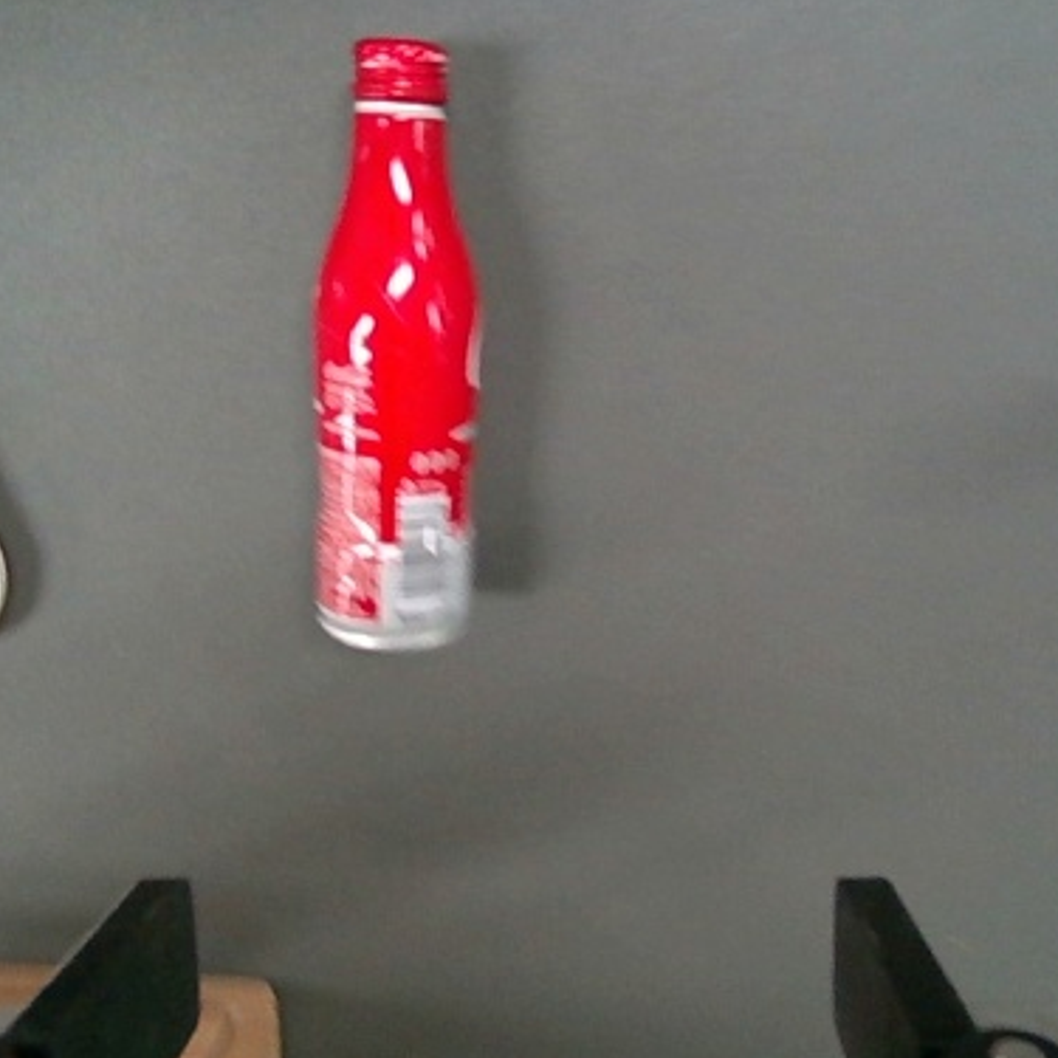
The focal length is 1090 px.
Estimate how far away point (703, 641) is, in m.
0.402
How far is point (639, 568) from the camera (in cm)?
39.3
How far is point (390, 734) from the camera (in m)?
0.416
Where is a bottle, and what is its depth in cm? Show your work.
Pixel: (399, 328)
Opposite edges: (399, 38), (399, 650)
Size in the image = 650 - 38 = 612 px
Physical size ≈ 18.5 cm
Depth = focal length · physical size / size in the image = 1090 · 18.5 / 612 = 32.9 cm
